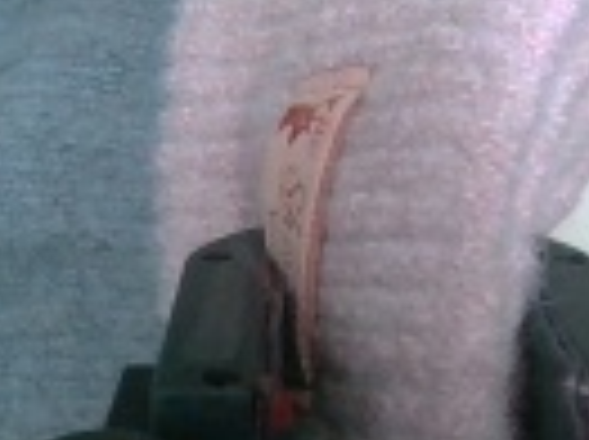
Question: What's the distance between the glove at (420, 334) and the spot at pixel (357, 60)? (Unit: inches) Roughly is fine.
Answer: Roughly 1in in a straight line.

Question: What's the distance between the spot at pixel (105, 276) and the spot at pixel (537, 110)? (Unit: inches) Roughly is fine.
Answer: Roughly 2in in a straight line.

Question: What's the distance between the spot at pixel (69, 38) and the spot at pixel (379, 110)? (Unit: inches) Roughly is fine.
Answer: Roughly 2in in a straight line.

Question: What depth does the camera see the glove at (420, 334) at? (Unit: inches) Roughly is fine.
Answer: It's roughly 3in from the lens.

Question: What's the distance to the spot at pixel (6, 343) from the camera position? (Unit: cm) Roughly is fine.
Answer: 12cm or so.

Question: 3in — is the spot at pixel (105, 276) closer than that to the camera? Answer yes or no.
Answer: no

